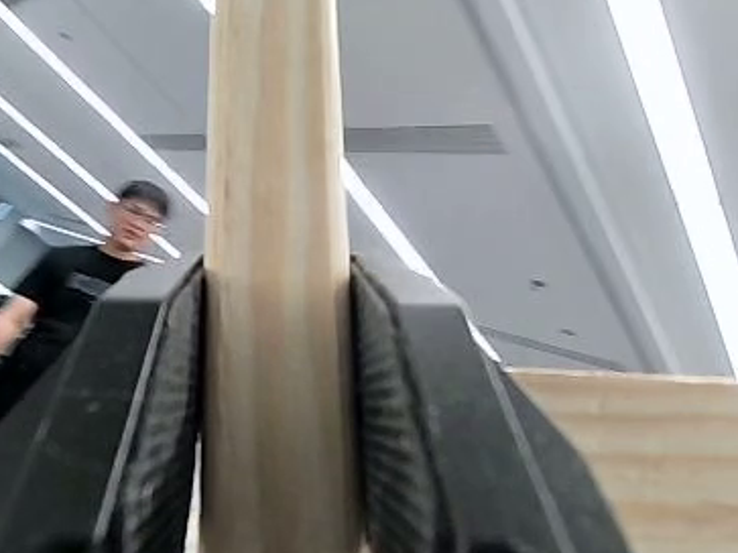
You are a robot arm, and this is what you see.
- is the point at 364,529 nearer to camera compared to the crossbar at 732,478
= Yes.
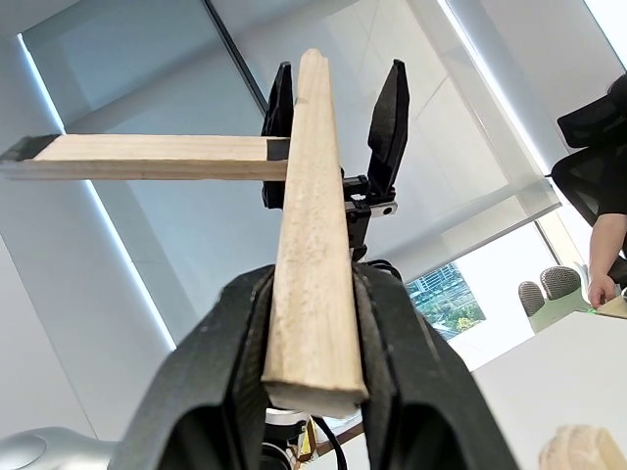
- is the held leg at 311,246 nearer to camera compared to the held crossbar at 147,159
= Yes.
